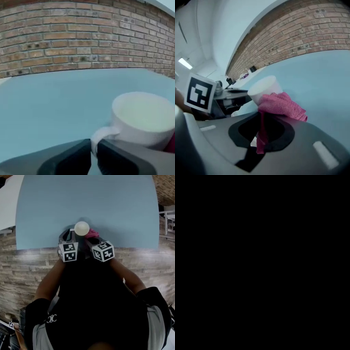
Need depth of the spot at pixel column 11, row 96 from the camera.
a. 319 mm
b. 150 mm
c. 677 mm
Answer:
a. 319 mm
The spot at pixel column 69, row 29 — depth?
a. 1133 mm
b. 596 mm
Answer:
b. 596 mm
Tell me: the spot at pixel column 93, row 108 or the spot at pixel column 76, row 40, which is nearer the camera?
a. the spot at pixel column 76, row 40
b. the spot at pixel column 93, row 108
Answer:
b. the spot at pixel column 93, row 108
